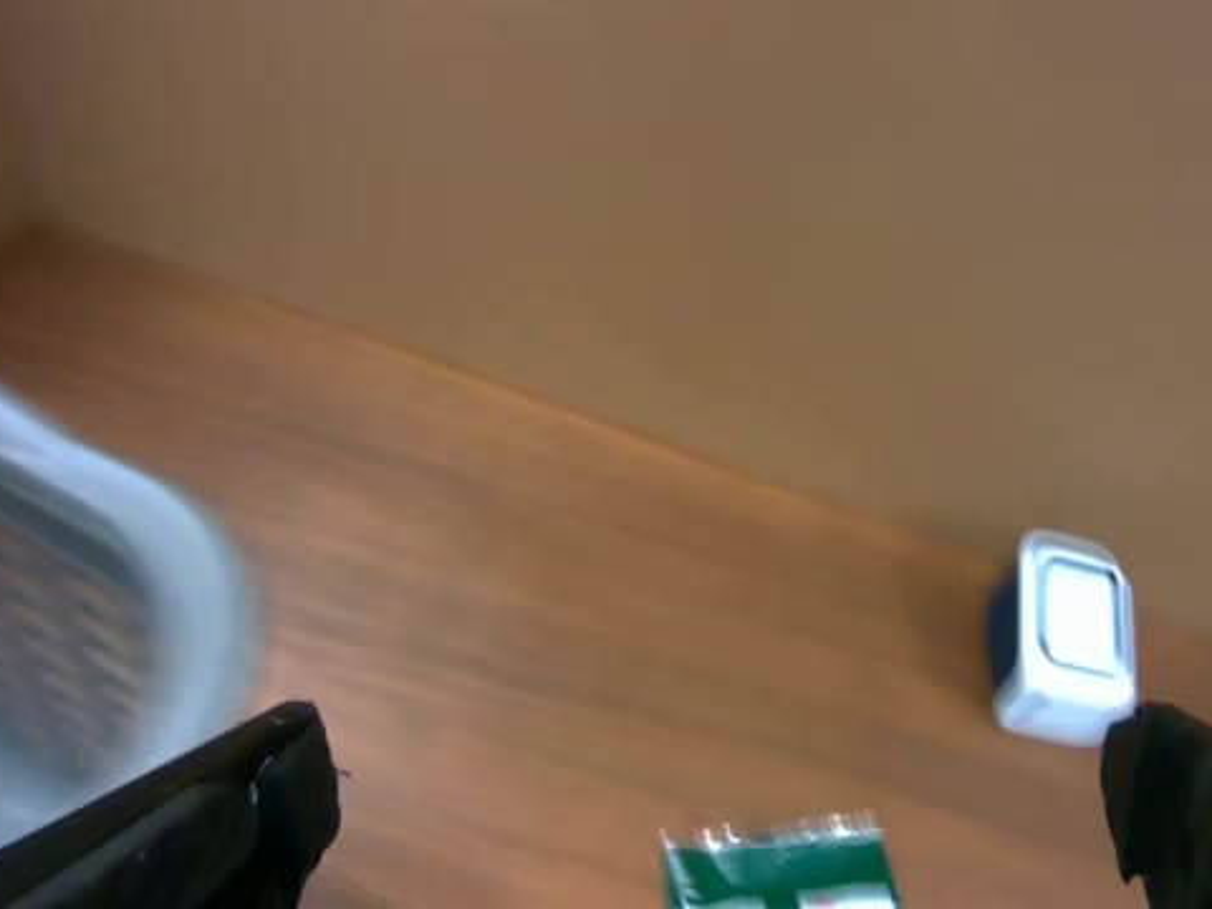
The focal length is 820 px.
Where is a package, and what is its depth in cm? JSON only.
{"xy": [811, 862], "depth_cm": 49.6}
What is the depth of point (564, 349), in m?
0.645
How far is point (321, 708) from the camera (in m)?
0.478
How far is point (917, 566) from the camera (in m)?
0.682
